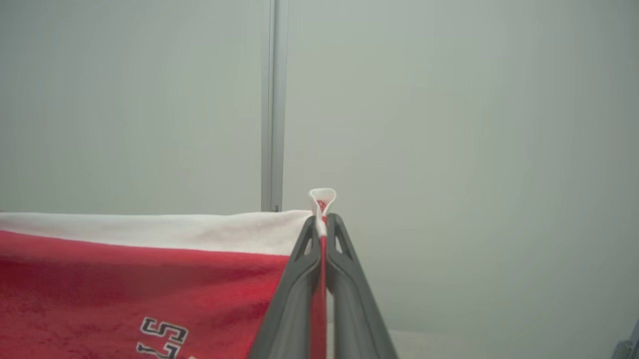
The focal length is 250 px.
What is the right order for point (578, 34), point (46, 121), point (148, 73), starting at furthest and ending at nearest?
point (46, 121), point (148, 73), point (578, 34)

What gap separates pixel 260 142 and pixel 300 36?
0.883 feet

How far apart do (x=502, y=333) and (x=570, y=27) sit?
30.41 inches

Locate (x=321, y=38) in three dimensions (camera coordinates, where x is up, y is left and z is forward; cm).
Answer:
(37.3, -0.5, 56.4)

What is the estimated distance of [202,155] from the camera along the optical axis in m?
0.675

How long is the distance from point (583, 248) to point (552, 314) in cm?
20.3

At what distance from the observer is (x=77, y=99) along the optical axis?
671 mm

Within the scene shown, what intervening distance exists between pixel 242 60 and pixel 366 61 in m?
0.302

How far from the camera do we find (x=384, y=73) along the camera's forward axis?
1.854 ft

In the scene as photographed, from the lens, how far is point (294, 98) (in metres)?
0.603

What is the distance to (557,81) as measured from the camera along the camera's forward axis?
523 mm

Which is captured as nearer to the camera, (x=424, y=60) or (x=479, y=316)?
(x=424, y=60)

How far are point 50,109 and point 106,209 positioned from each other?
0.327 m

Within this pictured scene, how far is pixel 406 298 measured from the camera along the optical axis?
2.272 ft

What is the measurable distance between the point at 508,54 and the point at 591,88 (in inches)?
8.03

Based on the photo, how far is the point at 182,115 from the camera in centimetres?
65.3

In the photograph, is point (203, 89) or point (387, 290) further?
point (387, 290)

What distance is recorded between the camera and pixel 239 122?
2.110 ft

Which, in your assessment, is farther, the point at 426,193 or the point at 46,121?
the point at 46,121

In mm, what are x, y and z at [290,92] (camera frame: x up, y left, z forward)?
(261, 70, 601)

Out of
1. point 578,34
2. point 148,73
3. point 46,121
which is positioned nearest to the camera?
point 578,34

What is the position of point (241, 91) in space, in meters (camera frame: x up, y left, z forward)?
(0.274, 0.196, 0.623)

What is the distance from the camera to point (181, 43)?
60.9cm
